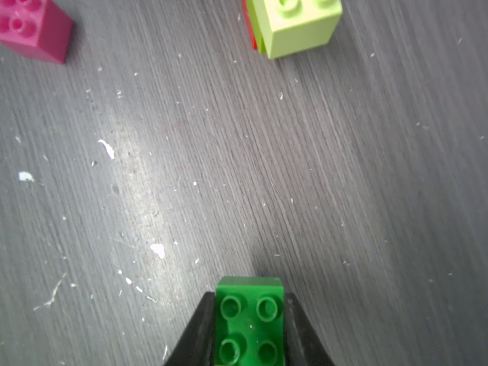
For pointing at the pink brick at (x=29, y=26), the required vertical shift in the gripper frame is up.
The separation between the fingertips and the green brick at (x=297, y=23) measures 0.12 meters.
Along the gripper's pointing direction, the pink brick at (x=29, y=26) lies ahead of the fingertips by 0.09 meters.
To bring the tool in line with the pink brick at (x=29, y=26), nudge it left.
